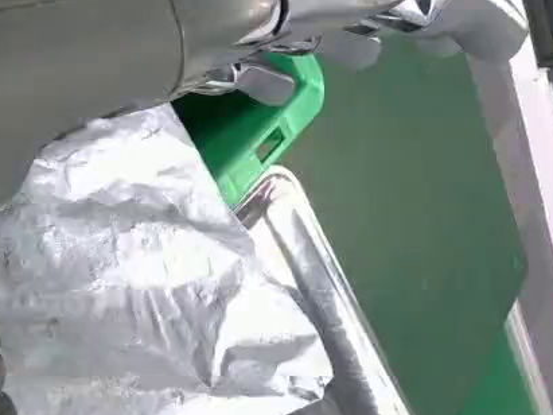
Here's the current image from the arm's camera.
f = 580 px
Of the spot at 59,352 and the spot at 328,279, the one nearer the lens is the spot at 59,352.
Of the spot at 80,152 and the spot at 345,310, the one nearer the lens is the spot at 80,152.
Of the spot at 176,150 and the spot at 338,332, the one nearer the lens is the spot at 176,150.
